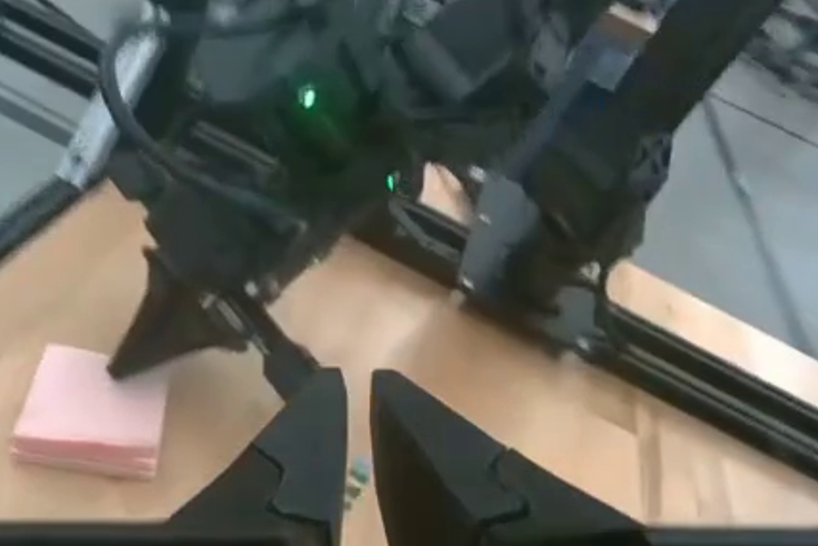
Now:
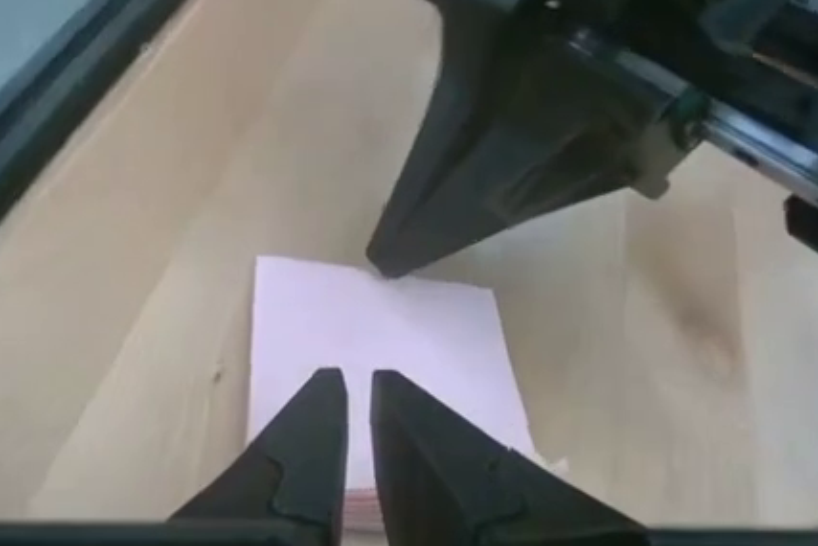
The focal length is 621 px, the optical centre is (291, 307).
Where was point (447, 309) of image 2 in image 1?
[118, 406]
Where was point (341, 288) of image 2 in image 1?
[69, 392]
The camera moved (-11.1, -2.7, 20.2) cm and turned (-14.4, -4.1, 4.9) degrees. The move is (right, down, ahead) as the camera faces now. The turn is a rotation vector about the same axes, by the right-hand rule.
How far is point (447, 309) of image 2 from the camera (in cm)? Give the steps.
Same point in image 1: (118, 406)
Lens distortion: small
Corrected for the turn = (118, 406) rotated by (14.4, 4.1, -4.9) degrees = (169, 261)
Disparity in x = 169 - 447 = -278 px
Pixels from centre = 169 - 291 = -122 px
Depth = (focal length × move right - pixels from centre × move ahead) / disparity = (621 × (-11.1) - (-122) × 20.2) / (-278) = (-6893.1 - (-2464.4)) / (-278) = -4428.7 / (-278) = 15.9 cm
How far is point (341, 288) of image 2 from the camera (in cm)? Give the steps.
Same point in image 1: (69, 392)
Lens distortion: small
Corrected for the turn = (69, 392) rotated by (14.4, 4.1, -4.9) degrees = (120, 251)
Disparity in x = 120 - 341 = -221 px
Pixels from centre = 120 - 291 = -171 px
Depth = (focal length × move right - pixels from centre × move ahead) / disparity = (621 × (-11.1) - (-171) × 20.2) / (-221) = (-6893.1 - (-3454.2)) / (-221) = -3438.9 / (-221) = 15.6 cm
